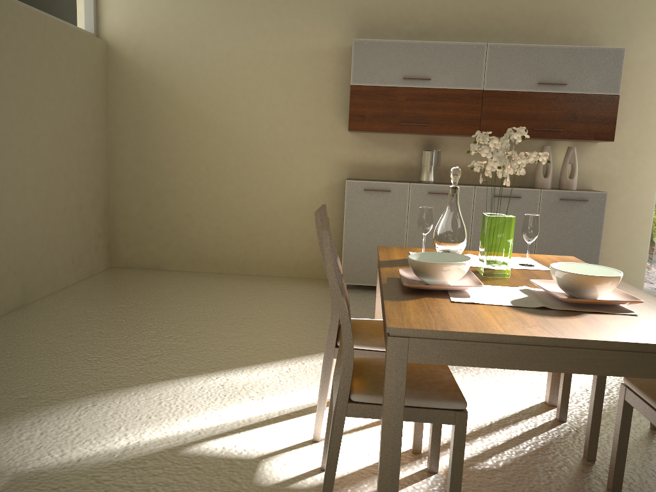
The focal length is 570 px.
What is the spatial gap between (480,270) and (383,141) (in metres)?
3.25

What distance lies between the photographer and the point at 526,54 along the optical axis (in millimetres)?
4872

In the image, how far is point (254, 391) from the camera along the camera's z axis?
3.00m

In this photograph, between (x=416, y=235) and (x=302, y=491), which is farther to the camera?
(x=416, y=235)

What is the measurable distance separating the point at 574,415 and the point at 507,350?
1.61 meters

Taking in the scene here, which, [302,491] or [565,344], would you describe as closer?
[565,344]

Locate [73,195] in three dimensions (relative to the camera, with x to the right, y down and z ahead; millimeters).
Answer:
(-2220, -438, 4953)

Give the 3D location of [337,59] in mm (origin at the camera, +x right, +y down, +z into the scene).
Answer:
(93, -1741, 5315)

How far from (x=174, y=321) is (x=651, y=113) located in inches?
180

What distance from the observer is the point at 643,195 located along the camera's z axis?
532 centimetres

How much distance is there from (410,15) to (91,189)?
3.35 metres

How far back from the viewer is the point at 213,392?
9.71 ft

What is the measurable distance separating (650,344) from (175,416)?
6.67 feet

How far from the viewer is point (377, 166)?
5447 mm

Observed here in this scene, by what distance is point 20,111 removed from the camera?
4136 millimetres

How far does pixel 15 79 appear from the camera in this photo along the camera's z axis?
13.3ft

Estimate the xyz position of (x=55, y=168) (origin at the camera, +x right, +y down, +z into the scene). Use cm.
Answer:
(-223, -63, 465)

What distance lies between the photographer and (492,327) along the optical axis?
5.31 feet

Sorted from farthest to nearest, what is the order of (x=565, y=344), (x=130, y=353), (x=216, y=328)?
1. (x=216, y=328)
2. (x=130, y=353)
3. (x=565, y=344)

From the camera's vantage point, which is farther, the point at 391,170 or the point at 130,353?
the point at 391,170

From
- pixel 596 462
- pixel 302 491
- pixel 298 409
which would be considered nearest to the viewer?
pixel 302 491

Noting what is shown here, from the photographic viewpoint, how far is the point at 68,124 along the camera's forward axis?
482 cm

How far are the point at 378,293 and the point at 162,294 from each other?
2546 mm
